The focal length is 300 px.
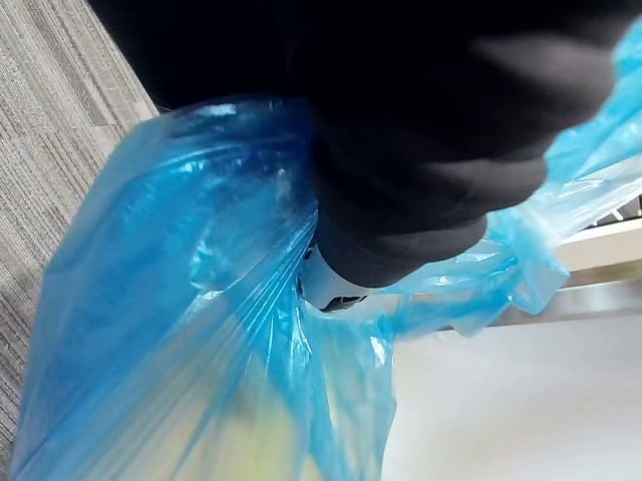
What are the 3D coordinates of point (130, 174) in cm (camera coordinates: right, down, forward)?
(-6.4, -2.5, 10.0)

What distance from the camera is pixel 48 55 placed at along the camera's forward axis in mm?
582

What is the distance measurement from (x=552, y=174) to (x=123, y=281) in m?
0.187

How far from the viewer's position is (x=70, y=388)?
0.109 meters

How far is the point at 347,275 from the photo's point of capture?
0.094m

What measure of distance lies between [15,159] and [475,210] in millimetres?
734

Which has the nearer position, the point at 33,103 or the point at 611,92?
the point at 611,92

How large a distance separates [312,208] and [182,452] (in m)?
0.109

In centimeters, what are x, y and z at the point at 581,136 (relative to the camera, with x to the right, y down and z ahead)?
(12.6, -5.7, 15.0)

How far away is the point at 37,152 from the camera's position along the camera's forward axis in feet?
1.766

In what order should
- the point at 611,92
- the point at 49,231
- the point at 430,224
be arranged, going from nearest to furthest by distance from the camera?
the point at 611,92, the point at 430,224, the point at 49,231

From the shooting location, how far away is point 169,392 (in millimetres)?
113

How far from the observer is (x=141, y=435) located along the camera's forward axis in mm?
112

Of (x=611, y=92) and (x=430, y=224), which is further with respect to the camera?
(x=430, y=224)

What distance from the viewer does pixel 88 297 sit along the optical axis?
0.360 feet

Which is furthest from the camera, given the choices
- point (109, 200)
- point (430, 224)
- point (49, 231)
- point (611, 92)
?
point (49, 231)

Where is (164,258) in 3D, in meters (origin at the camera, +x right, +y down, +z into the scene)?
(-0.057, 0.003, 0.105)

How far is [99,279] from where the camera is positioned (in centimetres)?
10.8

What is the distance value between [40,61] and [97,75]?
0.098 metres

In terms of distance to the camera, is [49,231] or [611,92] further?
[49,231]

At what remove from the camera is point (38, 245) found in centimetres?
51.2

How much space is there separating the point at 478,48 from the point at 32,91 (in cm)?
80.2

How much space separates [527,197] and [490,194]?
11 millimetres
